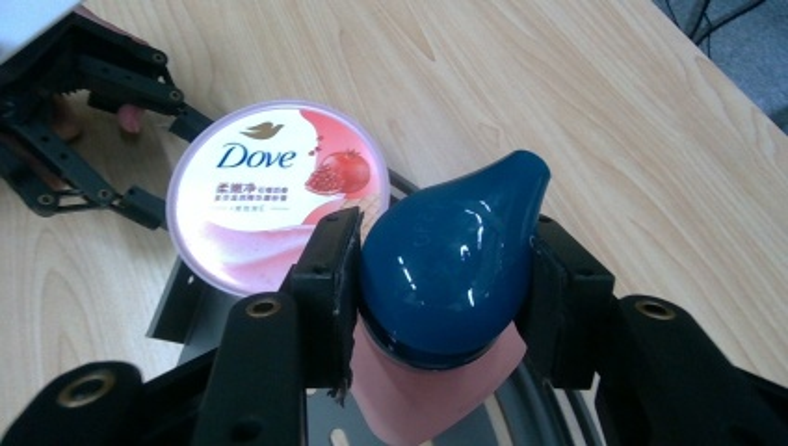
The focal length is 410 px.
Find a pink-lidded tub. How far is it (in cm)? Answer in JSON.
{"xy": [283, 164], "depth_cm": 18.1}
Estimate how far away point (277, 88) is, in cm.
28.6
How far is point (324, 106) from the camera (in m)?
0.195
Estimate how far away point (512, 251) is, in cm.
8.8
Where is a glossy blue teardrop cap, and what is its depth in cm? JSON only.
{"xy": [446, 246], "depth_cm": 8.7}
